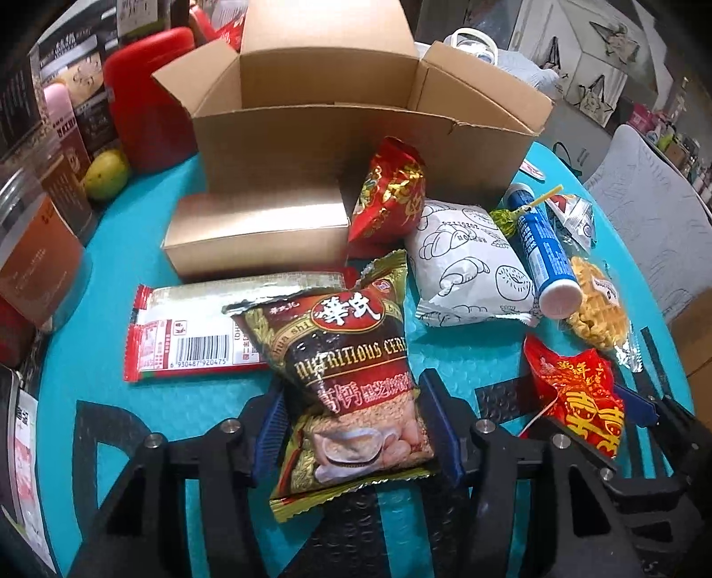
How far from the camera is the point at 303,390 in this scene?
8.3 cm

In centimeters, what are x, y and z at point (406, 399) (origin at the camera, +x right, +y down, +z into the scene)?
(1.7, 3.8, 8.8)

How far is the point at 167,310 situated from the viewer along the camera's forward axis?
122mm

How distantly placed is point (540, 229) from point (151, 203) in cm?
31.1

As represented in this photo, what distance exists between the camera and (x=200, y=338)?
0.387 feet

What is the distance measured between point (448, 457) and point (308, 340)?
58 mm

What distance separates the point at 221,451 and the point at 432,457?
73mm

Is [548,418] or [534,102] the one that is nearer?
[548,418]

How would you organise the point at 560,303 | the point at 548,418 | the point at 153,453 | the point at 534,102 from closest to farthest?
the point at 153,453, the point at 548,418, the point at 560,303, the point at 534,102

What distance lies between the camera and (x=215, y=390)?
113 mm

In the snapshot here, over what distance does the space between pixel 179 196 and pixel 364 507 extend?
256 mm

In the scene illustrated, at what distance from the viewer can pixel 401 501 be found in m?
0.09

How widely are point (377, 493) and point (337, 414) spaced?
55 mm

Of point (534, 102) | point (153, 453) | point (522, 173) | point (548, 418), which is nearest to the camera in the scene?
point (153, 453)

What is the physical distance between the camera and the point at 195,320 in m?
0.12

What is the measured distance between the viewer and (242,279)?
0.455 feet

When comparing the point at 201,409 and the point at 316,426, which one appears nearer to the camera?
the point at 316,426

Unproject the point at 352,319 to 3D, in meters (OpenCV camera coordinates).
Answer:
(-0.001, 0.010, 0.092)

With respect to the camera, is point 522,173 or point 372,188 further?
point 522,173

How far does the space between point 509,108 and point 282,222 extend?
213 mm

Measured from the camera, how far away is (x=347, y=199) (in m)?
0.17

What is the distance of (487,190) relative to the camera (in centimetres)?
19.4

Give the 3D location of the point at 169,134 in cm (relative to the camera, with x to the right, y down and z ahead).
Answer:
(-18.2, -15.4, 19.1)
